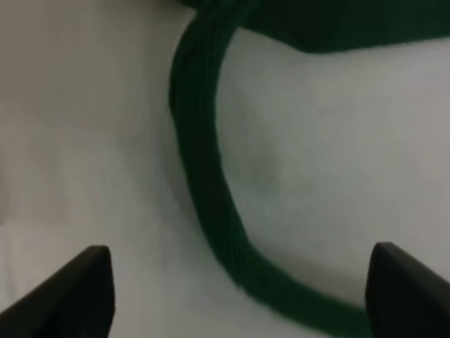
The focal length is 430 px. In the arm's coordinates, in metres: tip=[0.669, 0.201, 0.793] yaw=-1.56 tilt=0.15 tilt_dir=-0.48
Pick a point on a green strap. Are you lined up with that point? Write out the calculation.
Green strap: at (205, 40)
Spot straight below the gripper: (227, 210)
Gap right in the picture ≈ -0.007 m
Gap up in the picture ≈ 0.066 m
Picture right, in the arm's axes = (cos(yaw), sin(yaw)) = (cos(-1.56), sin(-1.56)) = (0.011, -1.000)
Picture up, in the arm's axes = (-sin(yaw), cos(yaw)) = (1.000, 0.011)
Move = gap right × picture right + gap up × picture up = -0.007 × (0.011, -1.000) + 0.066 × (1.000, 0.011) = (0.066, 0.008) m
New position = tip + move = (0.669, 0.201) + (0.066, 0.008) = (0.735, 0.209) m
Length of the move = √(0.066² + 0.008²) = 0.066 m
Lined up (within 0.02 m)? 0.066 ≥ 0.02, so no
